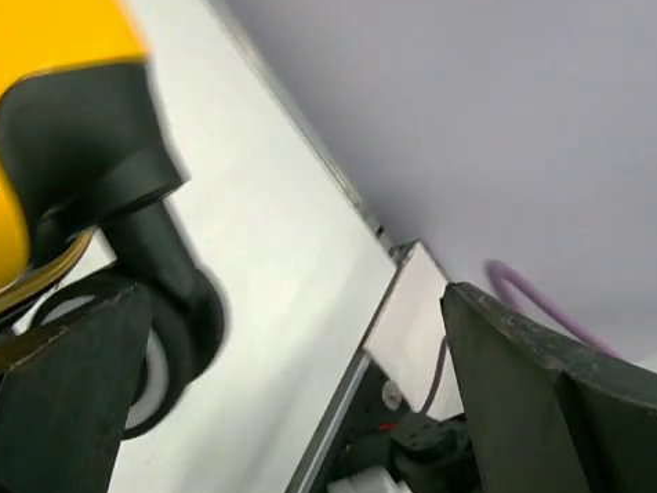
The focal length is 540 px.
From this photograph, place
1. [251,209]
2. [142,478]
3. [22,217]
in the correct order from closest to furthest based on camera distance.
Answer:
[22,217] → [142,478] → [251,209]

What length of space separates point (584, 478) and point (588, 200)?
55.0cm

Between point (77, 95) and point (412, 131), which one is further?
point (412, 131)

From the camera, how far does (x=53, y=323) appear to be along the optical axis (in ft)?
0.357

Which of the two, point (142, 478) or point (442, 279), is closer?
point (142, 478)

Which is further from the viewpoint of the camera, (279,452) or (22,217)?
(279,452)

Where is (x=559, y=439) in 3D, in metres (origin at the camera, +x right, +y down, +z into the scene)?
(0.035, 0.029, 0.083)

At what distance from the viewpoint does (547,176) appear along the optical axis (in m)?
0.568

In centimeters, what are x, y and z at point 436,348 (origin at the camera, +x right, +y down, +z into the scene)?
(12.7, 12.0, 64.2)

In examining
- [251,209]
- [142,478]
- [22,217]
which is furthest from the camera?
[251,209]

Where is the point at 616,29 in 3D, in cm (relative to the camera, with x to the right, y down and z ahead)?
(24.9, -18.8, 46.4)

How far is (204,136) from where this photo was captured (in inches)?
18.51

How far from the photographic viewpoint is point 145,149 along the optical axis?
0.493 feet

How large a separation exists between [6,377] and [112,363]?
4.2 centimetres

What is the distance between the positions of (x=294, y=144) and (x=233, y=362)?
238 mm

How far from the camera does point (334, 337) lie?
524mm

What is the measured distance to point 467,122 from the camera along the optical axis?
0.567 m

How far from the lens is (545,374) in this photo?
0.285 feet

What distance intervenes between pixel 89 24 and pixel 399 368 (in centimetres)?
49.7

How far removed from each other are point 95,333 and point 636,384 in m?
0.100

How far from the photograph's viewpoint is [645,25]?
0.453m

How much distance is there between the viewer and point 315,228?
0.545m

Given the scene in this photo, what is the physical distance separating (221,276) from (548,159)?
0.354 m
